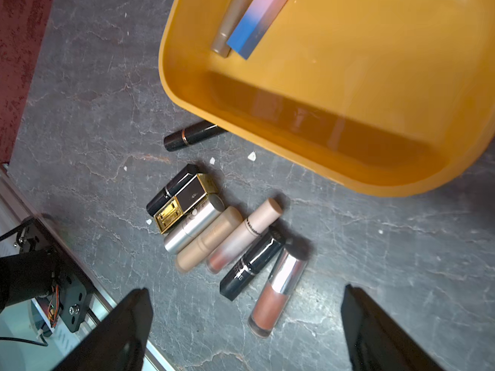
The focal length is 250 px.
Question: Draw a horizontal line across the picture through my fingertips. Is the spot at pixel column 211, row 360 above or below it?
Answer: below

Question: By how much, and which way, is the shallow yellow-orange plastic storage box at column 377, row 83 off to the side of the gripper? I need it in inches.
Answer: right by 4.2 inches

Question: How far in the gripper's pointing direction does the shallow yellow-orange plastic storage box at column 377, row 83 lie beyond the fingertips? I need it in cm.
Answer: about 14.7 centimeters

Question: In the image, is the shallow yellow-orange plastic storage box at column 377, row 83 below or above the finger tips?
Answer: above

